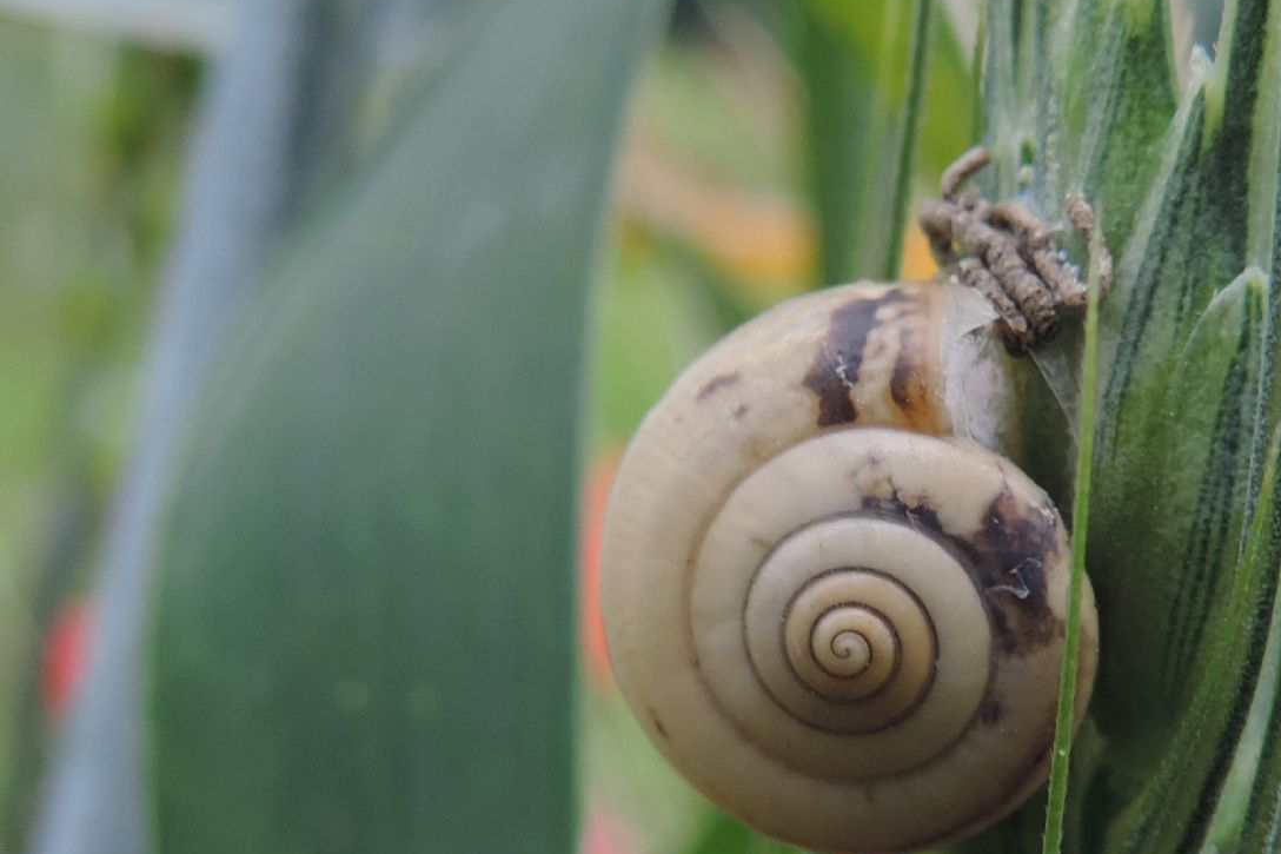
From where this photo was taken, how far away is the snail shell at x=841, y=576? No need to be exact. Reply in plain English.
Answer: I'd say 7 centimetres.
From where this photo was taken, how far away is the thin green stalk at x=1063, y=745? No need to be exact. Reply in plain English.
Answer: I'd say 6 centimetres.
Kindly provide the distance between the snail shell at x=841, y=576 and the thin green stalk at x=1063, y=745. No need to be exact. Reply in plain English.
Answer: Best guess: 1 centimetre.
